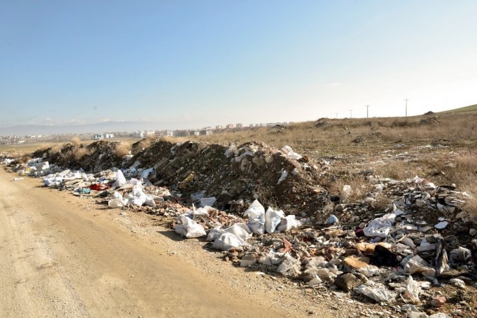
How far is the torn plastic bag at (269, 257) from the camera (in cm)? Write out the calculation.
Edge pixels: (259, 259), (282, 258)
Real size ≈ 34.8 cm
Size in pixels = sqrt((282 - 259)^2 + (259 - 258)^2) = 23 px
Focal length ≈ 290 px
Depth = focal length * real size / size in pixels = 290 * 34.8 / 23 = 438.8 cm
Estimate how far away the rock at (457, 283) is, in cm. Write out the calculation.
Edge pixels: (449, 280), (465, 286)
Real size ≈ 21.7 cm
Size in pixels = sqrt((465 - 449)^2 + (286 - 280)^2) = 17 px
Depth = focal length * real size / size in pixels = 290 * 21.7 / 17 = 370.2 cm
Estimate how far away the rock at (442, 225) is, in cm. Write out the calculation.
Edge pixels: (435, 228), (448, 222)
Real size ≈ 22.8 cm
Size in pixels = sqrt((448 - 435)^2 + (228 - 222)^2) = 14 px
Depth = focal length * real size / size in pixels = 290 * 22.8 / 14 = 472.3 cm
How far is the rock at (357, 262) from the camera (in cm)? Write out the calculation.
Edge pixels: (342, 261), (368, 265)
Real size ≈ 37.6 cm
Size in pixels = sqrt((368 - 342)^2 + (265 - 261)^2) = 26 px
Depth = focal length * real size / size in pixels = 290 * 37.6 / 26 = 419.4 cm
